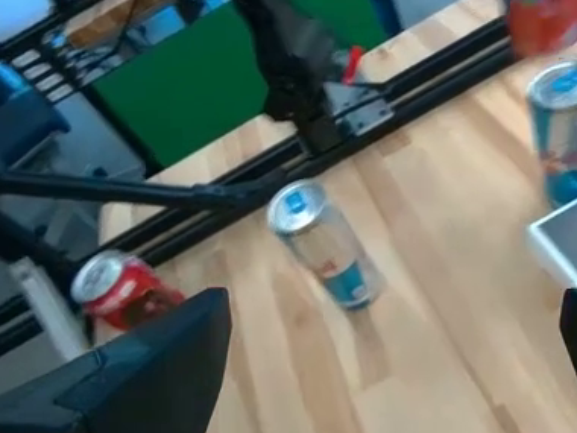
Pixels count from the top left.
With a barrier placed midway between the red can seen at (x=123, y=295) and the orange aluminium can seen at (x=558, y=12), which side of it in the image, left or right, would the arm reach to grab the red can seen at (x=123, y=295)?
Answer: Left.
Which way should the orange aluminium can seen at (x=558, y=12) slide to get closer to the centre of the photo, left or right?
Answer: Left.
